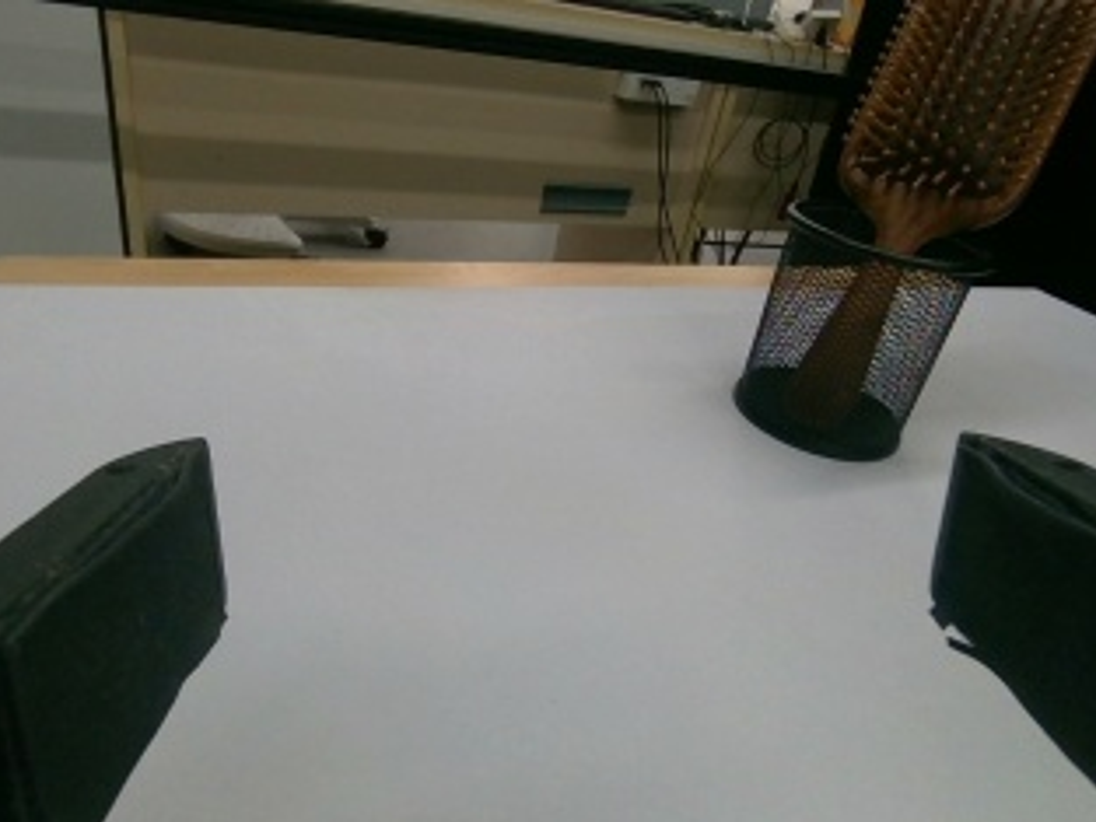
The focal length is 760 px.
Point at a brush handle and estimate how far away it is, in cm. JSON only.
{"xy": [824, 390], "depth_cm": 34.5}
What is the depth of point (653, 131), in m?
1.582
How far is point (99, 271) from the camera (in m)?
0.454
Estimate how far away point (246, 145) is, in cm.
134.4
